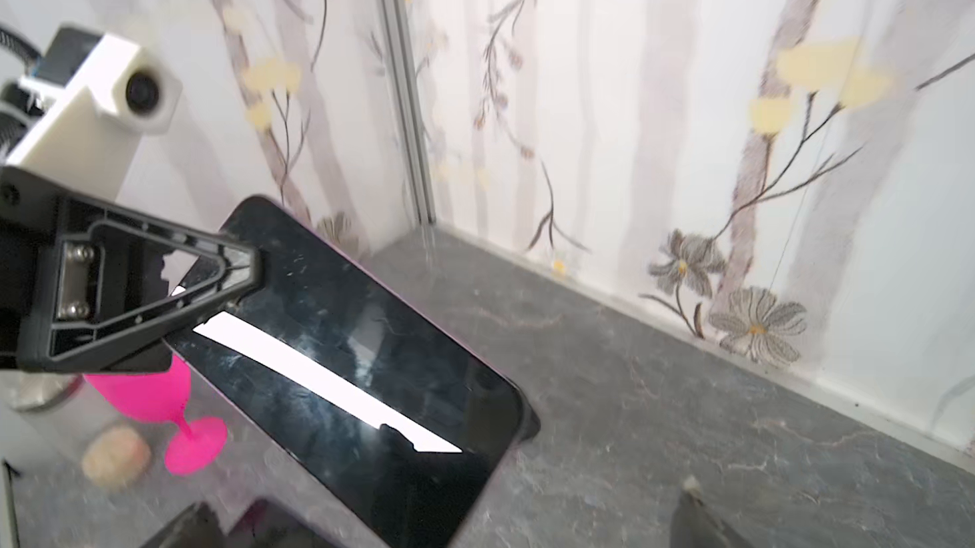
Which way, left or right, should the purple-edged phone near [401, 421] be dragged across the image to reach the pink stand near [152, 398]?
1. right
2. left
2.
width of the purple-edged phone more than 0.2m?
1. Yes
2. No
2.
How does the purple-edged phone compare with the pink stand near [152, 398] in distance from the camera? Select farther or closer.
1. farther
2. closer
2.
